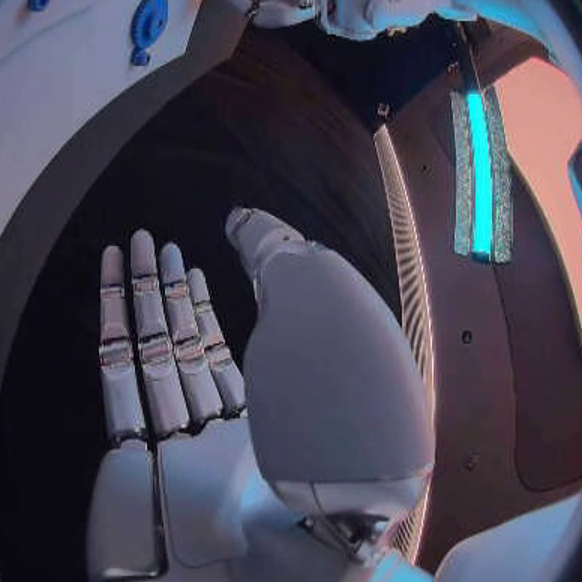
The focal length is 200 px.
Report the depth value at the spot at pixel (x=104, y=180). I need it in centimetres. 19.9 centimetres
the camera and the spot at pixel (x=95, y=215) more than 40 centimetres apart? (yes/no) no
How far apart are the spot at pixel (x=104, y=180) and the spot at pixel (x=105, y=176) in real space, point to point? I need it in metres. 0.007 metres
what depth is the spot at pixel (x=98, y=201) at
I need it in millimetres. 190 millimetres
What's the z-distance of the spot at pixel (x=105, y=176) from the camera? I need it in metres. 0.200 metres
